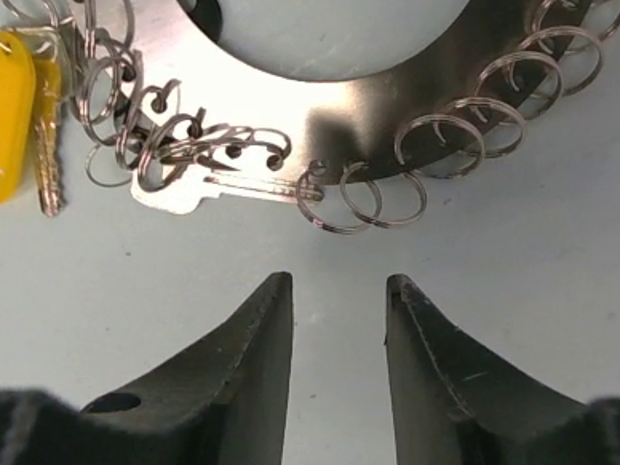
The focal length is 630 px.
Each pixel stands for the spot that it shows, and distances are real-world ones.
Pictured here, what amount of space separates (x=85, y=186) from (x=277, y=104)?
61 mm

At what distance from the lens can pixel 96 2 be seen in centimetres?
16.3

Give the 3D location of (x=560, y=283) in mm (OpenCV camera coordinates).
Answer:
(69, 14, 170)

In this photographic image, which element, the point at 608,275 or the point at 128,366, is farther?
the point at 128,366

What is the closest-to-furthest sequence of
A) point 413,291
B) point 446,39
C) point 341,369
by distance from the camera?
point 413,291 < point 446,39 < point 341,369

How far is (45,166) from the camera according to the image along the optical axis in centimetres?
17.8

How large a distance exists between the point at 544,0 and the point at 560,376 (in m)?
0.10

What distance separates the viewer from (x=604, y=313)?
0.17 m

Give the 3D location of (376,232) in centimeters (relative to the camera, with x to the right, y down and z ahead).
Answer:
(1.9, 0.0, 17.3)

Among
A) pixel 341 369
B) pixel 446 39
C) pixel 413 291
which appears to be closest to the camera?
pixel 413 291

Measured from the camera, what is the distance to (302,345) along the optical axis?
18.6cm

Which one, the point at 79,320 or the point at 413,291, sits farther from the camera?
the point at 79,320

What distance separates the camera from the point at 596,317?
0.562 feet

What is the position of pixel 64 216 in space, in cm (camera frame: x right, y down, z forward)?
(-7.1, -0.5, 18.5)

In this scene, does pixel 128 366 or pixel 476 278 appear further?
pixel 128 366

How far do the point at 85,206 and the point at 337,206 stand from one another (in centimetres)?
7.3

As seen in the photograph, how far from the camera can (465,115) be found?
159 millimetres

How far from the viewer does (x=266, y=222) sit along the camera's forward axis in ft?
0.58

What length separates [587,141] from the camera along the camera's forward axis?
0.518 feet

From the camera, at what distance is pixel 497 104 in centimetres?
14.7

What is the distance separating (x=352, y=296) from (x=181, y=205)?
5.5 cm

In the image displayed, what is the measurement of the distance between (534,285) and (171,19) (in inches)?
4.74

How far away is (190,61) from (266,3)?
25 millimetres
